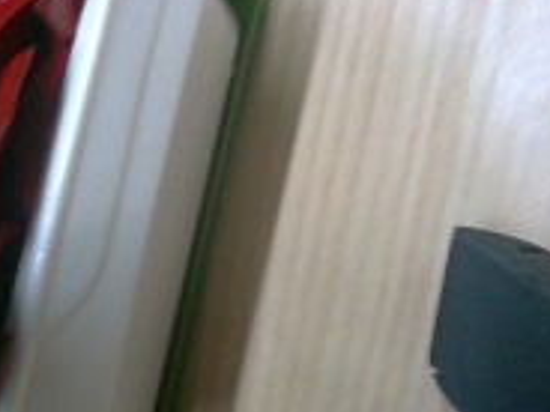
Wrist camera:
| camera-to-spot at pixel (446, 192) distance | 124 millimetres. |
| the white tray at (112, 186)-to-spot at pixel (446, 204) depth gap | 20 millimetres. |
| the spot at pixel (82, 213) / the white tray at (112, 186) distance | 7 millimetres. |
